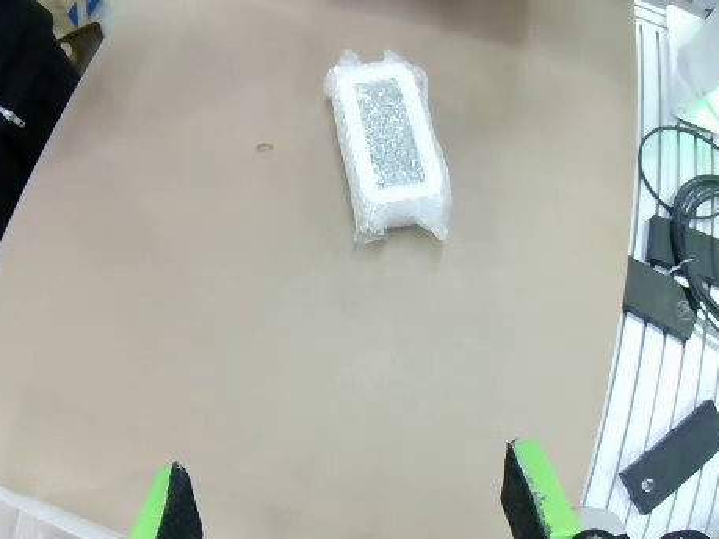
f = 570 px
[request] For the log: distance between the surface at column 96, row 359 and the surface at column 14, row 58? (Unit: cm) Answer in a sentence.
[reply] The distance of the surface at column 96, row 359 from the surface at column 14, row 58 is about 40.8 cm.
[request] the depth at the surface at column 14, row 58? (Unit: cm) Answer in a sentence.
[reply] Relative to the camera, the surface at column 14, row 58 sits at a depth of 57.6 cm.
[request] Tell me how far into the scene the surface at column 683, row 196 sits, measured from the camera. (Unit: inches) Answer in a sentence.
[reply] The camera sees the surface at column 683, row 196 at a depth of 25.9 in.
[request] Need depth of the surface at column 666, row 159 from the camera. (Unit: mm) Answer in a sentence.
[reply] The camera is separated from the surface at column 666, row 159 by 692 mm.
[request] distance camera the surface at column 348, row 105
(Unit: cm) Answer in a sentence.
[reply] Seen from the camera, the surface at column 348, row 105 lies at a depth of 48.5 cm.
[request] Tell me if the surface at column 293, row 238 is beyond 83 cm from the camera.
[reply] no
